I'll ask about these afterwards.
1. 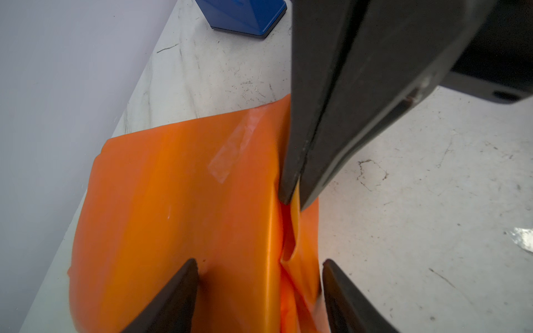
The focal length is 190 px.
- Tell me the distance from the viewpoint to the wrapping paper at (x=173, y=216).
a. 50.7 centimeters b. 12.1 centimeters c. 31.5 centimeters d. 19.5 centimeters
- b
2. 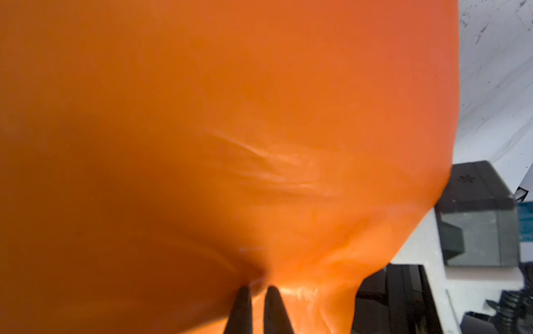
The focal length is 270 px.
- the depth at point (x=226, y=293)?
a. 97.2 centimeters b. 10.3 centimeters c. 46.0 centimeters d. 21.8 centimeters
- b
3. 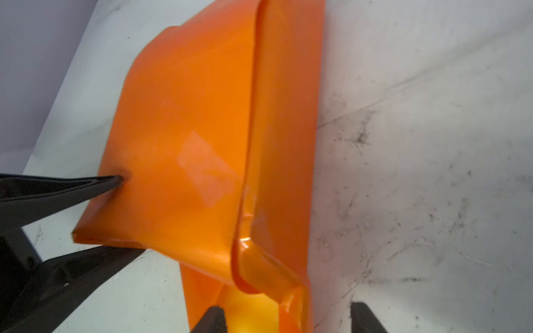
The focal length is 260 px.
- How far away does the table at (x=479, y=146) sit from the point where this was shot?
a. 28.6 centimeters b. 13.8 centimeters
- b
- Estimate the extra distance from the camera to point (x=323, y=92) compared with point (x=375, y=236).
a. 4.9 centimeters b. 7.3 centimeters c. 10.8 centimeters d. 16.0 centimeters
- a
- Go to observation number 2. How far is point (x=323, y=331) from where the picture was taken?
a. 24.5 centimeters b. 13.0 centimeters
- b
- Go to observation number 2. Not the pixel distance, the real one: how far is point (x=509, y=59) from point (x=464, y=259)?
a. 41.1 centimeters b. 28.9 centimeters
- b
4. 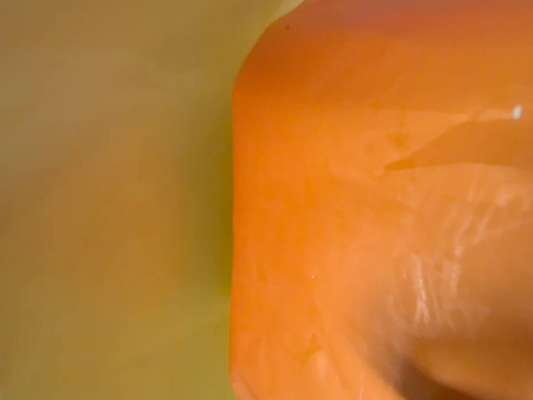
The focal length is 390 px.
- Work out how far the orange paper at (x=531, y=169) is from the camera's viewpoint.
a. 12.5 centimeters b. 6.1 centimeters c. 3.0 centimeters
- b
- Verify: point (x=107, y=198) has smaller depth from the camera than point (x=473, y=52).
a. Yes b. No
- b
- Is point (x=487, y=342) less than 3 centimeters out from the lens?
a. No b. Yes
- a
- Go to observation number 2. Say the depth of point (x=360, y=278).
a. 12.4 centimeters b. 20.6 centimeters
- a
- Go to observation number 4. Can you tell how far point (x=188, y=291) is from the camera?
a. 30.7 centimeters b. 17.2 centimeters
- b
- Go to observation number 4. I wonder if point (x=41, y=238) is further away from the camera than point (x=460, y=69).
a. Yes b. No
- a
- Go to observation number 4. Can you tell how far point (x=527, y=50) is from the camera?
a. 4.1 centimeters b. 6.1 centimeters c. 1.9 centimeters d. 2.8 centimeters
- b
